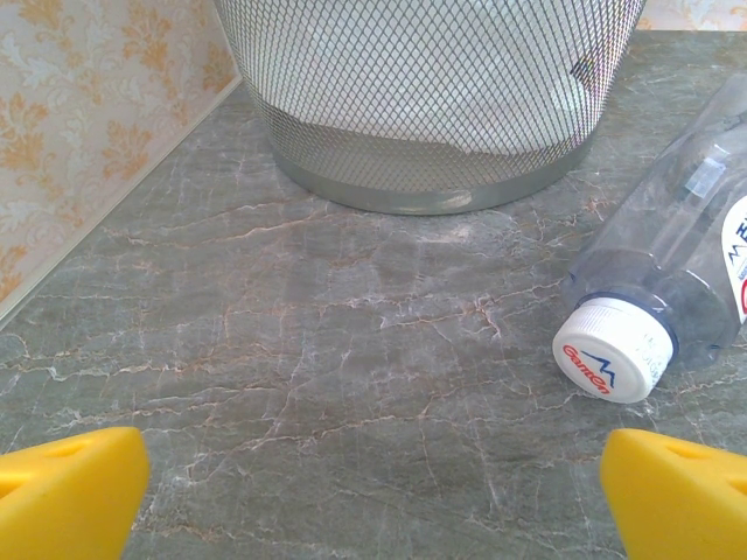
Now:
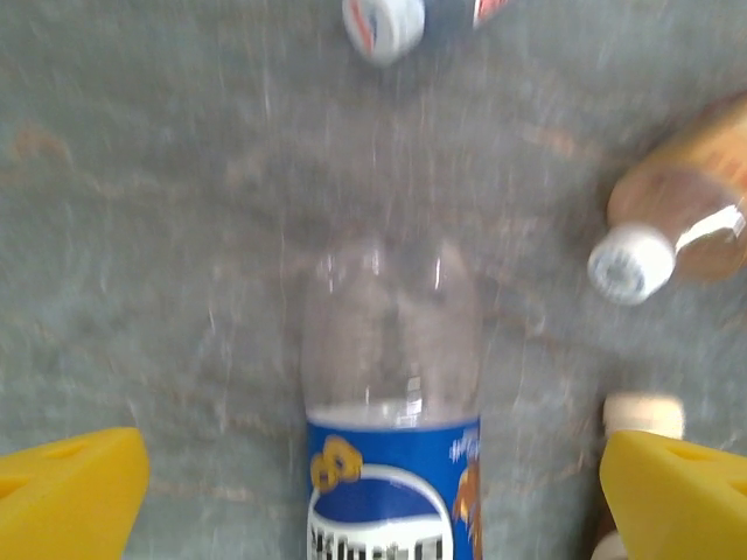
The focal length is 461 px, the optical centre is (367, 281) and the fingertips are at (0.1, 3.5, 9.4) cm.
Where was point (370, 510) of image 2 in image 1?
out of view
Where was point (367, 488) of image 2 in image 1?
out of view
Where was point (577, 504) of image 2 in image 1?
out of view
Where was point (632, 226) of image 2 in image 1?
out of view
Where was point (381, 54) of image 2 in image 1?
[625, 391]
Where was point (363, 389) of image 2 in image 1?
out of view
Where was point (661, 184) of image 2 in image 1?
out of view
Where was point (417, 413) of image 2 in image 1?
out of view
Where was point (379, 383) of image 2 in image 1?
out of view
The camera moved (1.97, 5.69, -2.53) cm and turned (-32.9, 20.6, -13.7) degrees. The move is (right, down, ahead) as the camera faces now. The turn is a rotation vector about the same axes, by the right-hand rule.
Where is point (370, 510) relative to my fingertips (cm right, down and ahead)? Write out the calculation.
Same point in image 1: out of view, so can't triangulate
Depth ~ 13.8 cm
Right of the camera = (x - centre x) * depth / focal length = (370 - 367) * 13.8 / 461 = 0.1 cm
Down from the camera = (y - centre y) * depth / focal length = (510 - 281) * 13.8 / 461 = 6.9 cm
Offset = (right, down, depth) - fingertips = (0.1, 6.9, 13.8) - (0.1, 3.5, 9.4) = (0.0, 3.4, 4.4) cm
Between the fingers? no
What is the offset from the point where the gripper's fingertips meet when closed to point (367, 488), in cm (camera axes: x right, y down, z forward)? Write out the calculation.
Same point in image 1: out of view, so can't triangulate
Depth ~ 13.9 cm
Right of the camera = (x - centre x) * depth / focal length = (367 - 367) * 13.9 / 461 = 0.0 cm
Down from the camera = (y - centre y) * depth / focal length = (488 - 281) * 13.9 / 461 = 6.2 cm
Offset = (right, down, depth) - fingertips = (0.0, 6.2, 13.9) - (0.1, 3.5, 9.4) = (-0.1, 2.7, 4.5) cm
Between the fingers? no
